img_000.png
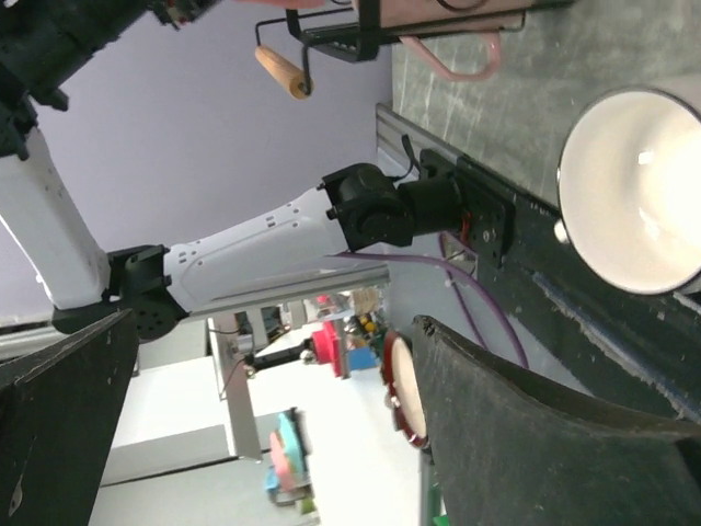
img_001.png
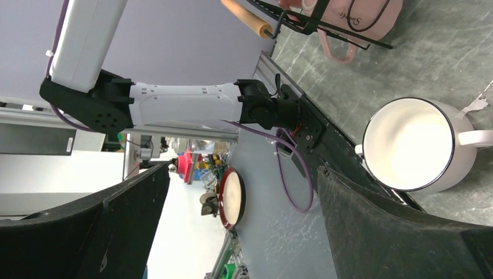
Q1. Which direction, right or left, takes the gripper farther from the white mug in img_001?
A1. left

